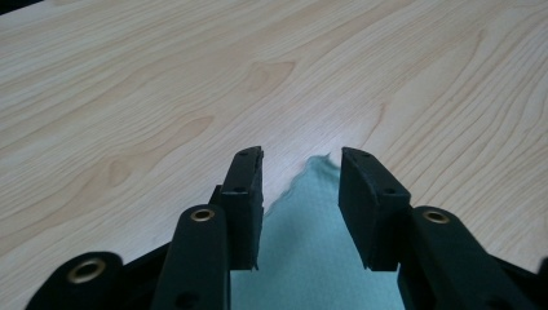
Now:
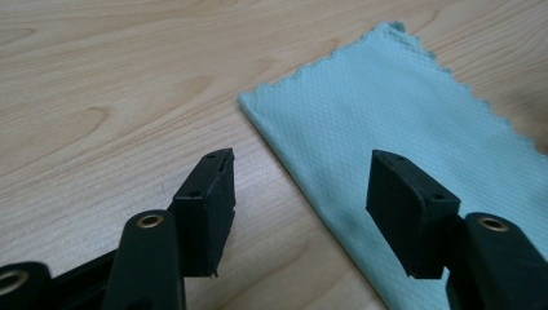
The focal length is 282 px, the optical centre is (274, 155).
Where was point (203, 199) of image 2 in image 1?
on the gripper
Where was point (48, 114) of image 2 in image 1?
out of view
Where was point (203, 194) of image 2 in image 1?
on the gripper
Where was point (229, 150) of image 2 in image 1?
on the gripper
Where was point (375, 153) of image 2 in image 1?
on the gripper
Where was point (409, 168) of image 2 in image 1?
on the gripper
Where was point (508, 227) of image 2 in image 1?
on the gripper
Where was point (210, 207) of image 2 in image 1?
on the gripper
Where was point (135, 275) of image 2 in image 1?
on the gripper
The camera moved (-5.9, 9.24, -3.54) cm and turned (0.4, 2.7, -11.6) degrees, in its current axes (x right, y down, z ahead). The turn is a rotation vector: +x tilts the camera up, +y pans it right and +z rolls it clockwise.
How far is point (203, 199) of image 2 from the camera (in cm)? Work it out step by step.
Same point in image 1: it moves with the camera, so can't triangulate
Estimated depth ≈ 6.8 cm
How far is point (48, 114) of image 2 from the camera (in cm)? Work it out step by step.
Same point in image 1: out of view, so can't triangulate
Estimated depth ≈ 12.0 cm
